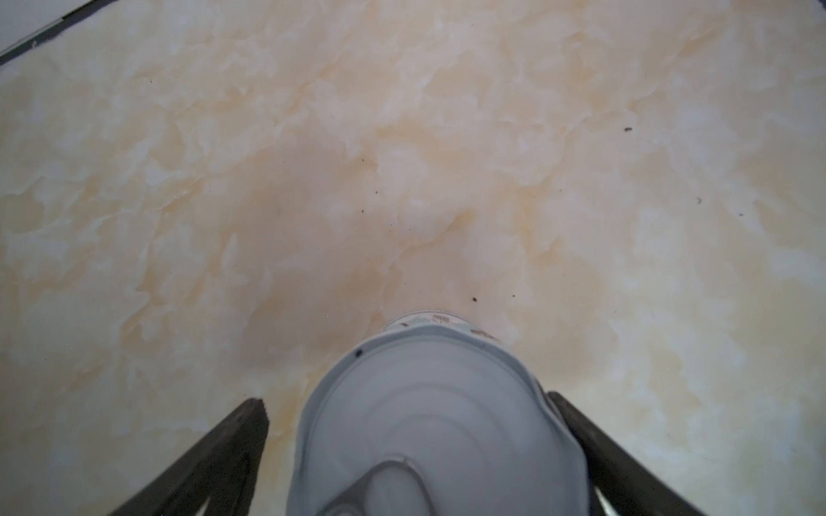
The white-lidded can at pixel (438, 429) lies at roughly 2.9 in from the camera.
The TCP must translate sideways to align with the white-lidded can at pixel (438, 429), by 0.4 in to the right.
